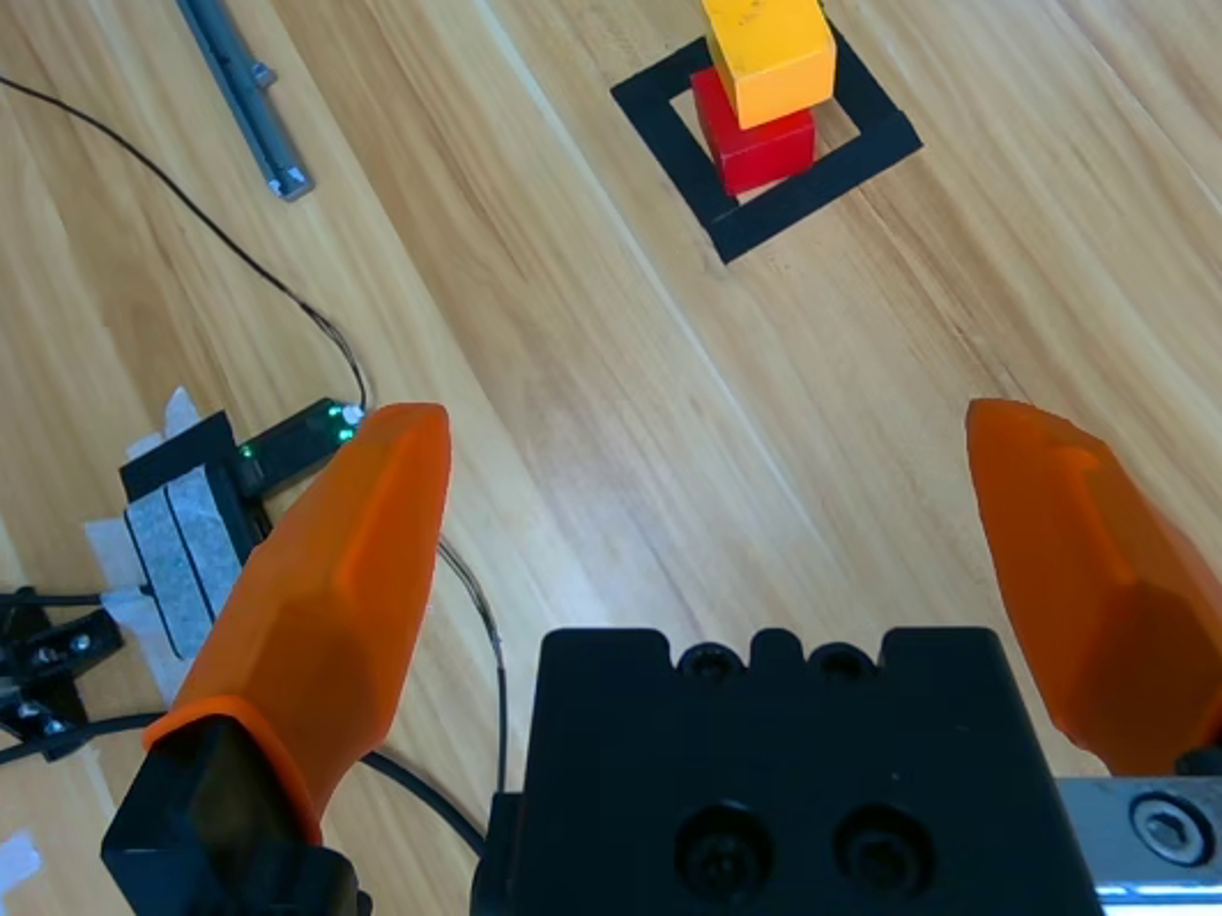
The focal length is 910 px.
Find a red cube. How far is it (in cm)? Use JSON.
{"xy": [762, 155], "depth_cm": 37.3}
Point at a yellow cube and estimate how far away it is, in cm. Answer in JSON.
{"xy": [774, 51], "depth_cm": 32.6}
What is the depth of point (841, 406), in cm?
37.9
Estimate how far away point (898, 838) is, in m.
0.07
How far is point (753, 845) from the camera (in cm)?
6.8
